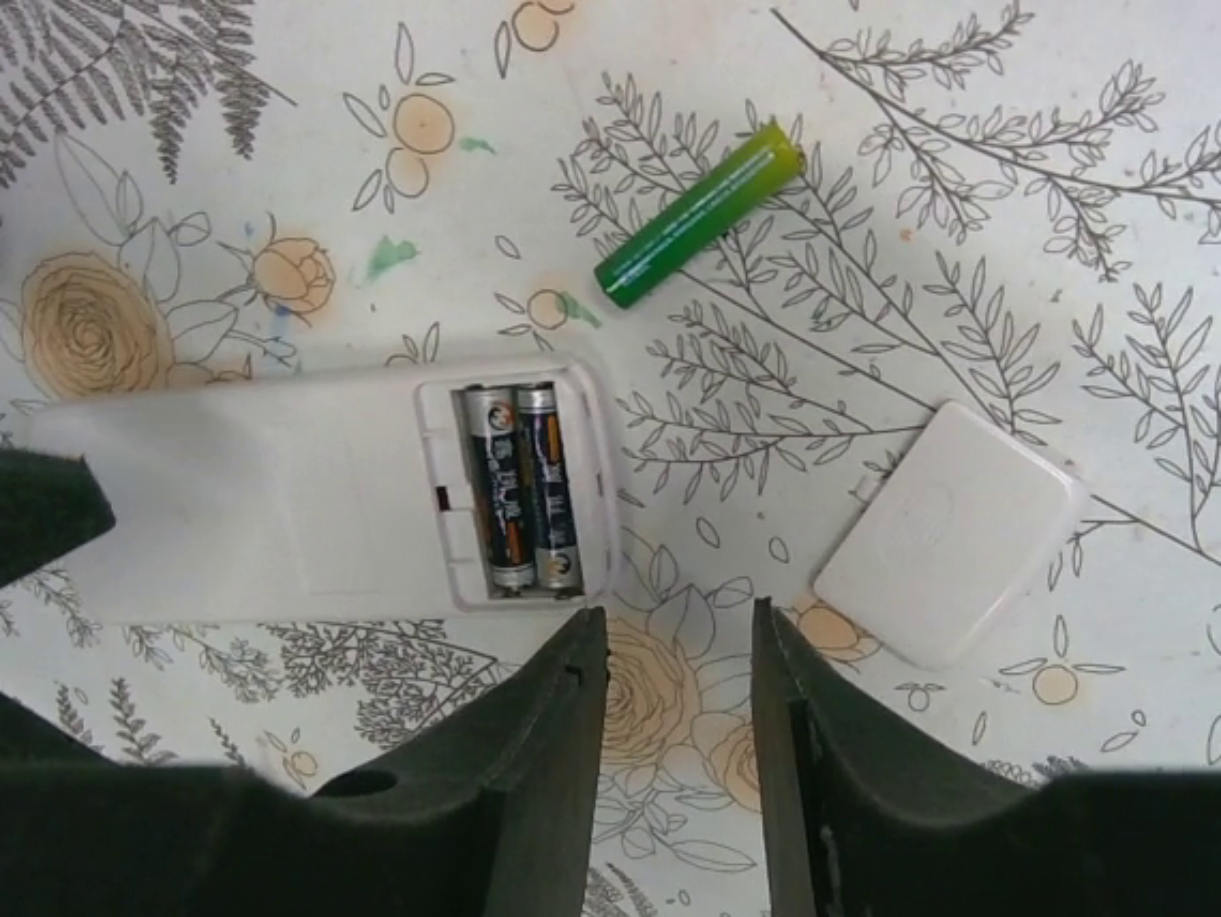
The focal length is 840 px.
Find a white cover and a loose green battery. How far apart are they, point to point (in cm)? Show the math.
White cover: at (947, 532), depth ≈ 16.8 cm
Loose green battery: at (697, 208), depth ≈ 15.2 cm
Difference in the image plane ≈ 7.7 cm
Depth difference = 16.8 - 15.2 = 1.6 cm
Distance = sqrt(difference in the image plane^2 + depth difference^2) = sqrt(7.7^2 + 1.6^2) = 7.9 cm
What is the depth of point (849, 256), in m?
0.16
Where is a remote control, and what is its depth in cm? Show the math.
Pixel: (236, 510)
Edges: (317, 374), (336, 622)
Apparent span = sqrt((336 - 317)^2 + (622 - 374)^2) = 249 px
Real span ≈ 5.5 cm
Depth = focal length * real span / apparent span = 840 * 5.5 / 249 = 18.6 cm
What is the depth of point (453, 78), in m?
0.16
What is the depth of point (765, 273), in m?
0.16
